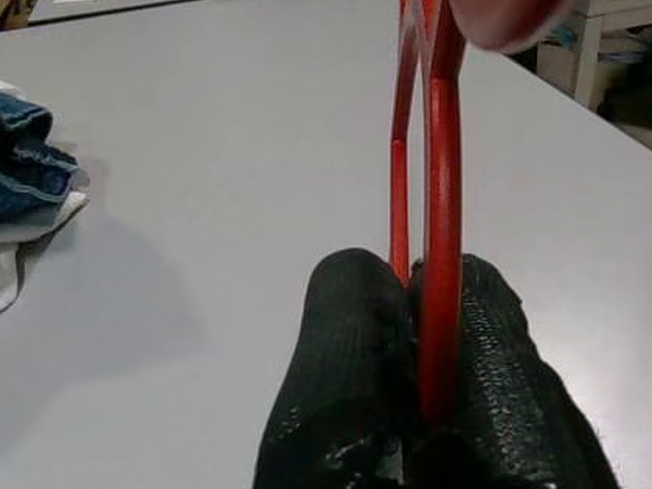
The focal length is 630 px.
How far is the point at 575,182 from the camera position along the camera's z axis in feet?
1.10

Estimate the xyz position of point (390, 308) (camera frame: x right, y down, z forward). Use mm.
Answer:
(7, 7, 72)

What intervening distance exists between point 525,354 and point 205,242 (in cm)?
26.7

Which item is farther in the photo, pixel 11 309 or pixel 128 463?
pixel 11 309

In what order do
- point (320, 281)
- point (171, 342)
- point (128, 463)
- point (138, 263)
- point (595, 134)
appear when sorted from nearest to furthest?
1. point (320, 281)
2. point (128, 463)
3. point (171, 342)
4. point (138, 263)
5. point (595, 134)

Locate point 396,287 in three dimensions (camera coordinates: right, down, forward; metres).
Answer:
(0.009, 0.005, 0.078)

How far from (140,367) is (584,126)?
0.29 metres

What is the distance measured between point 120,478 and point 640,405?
0.18 metres

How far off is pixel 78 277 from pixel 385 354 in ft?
0.89

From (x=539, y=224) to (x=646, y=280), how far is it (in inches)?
2.28

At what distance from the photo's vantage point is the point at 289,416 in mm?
62

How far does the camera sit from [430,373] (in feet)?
0.21

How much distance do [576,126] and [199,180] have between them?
9.18 inches

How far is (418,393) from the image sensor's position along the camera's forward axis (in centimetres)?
6.4

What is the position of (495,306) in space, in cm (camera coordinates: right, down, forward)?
(1.9, 0.7, 7.0)

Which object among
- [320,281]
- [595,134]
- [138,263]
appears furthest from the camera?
[595,134]

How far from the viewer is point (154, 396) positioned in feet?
0.79

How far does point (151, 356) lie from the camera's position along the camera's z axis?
25.7 centimetres

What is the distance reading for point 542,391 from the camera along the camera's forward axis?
60mm

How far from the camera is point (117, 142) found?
424 mm

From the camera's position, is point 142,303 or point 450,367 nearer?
point 450,367

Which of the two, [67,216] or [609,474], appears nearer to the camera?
[609,474]

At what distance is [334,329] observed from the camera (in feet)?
0.23
